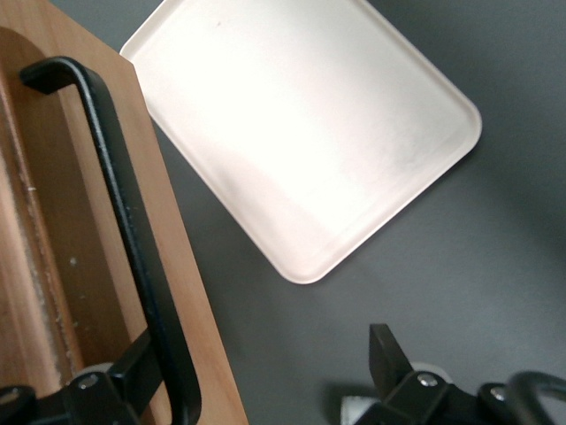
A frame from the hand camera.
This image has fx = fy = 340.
Distance of the point at (x=422, y=266) relative to the handle at pixel (x=125, y=222)? Use centimetres. No need to be exact. Format: JSON
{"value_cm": 32}

The point at (x=294, y=247) vs the handle at pixel (x=125, y=222): is the first one farther from the camera? Format: JSON
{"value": true}

Estimate how far the point at (x=75, y=62) lies from the point at (x=294, y=247) in the physical scene. Use centimetres. No need to be exact. Format: JSON
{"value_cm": 29}

From where this photo was taken, how far away is the point at (x=118, y=197)? Use centimetres. No need to be exact. Format: JSON
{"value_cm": 13}

Along the viewing direction, how far away is the point at (x=19, y=159)? Use centimetres. No need to be exact. Format: JSON
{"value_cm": 14}

